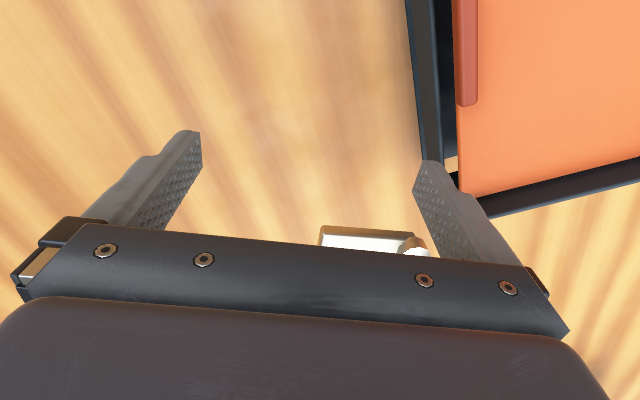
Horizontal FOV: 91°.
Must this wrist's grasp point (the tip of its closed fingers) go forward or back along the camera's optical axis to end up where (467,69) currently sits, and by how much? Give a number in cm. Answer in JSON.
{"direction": "back", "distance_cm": 3.0}

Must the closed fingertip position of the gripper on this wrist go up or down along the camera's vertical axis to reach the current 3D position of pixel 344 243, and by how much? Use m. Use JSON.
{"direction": "down", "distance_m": 0.041}

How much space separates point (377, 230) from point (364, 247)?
0.036ft

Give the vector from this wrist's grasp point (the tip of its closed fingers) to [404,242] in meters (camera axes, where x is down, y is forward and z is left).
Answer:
(0.040, -0.003, -0.047)

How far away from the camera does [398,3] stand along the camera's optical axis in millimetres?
175

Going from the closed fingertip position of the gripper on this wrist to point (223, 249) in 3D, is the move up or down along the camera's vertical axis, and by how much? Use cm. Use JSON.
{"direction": "down", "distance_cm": 3.0}

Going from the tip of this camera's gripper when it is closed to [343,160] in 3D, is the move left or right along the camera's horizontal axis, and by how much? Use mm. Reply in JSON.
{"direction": "right", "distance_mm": 21}

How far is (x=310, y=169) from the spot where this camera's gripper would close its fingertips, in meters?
0.07

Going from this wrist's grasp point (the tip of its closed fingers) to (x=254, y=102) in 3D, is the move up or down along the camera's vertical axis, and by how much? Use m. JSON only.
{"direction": "up", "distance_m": 0.043}

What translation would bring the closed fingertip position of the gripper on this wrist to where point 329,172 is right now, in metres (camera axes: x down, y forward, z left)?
(-0.001, 0.070, -0.011)

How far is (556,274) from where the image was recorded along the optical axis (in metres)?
0.31

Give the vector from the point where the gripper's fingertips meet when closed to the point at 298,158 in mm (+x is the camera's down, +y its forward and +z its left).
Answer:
(-11, 62, 11)

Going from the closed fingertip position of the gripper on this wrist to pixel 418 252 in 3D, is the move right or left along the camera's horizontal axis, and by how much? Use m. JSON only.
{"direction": "right", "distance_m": 0.052}

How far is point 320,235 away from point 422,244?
0.05 metres

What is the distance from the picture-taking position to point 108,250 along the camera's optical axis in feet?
0.22

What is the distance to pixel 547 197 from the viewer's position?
0.556 feet

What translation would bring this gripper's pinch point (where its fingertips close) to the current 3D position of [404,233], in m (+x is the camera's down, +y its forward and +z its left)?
(0.036, 0.000, -0.047)

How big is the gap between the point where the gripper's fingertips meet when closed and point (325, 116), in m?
0.06

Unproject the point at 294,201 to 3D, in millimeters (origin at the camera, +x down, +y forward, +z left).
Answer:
(1, 246, 20)
